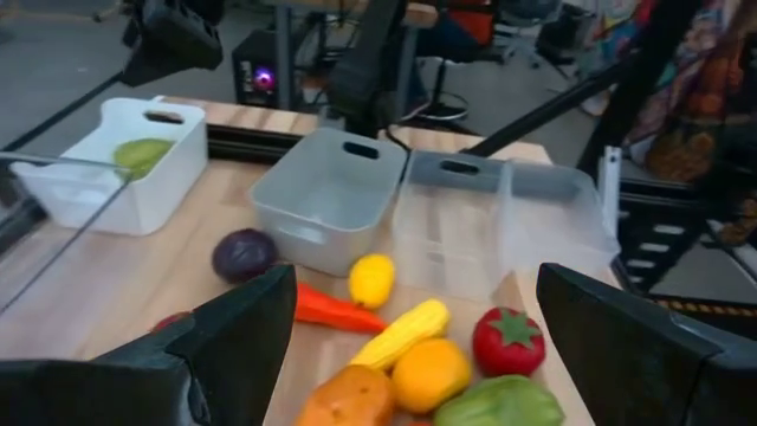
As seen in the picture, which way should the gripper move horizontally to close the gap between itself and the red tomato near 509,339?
right
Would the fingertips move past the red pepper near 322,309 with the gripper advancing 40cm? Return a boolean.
true
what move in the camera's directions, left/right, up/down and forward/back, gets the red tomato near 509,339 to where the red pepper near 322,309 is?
left by 17.1cm, then up by 1.6cm, then forward by 4.3cm
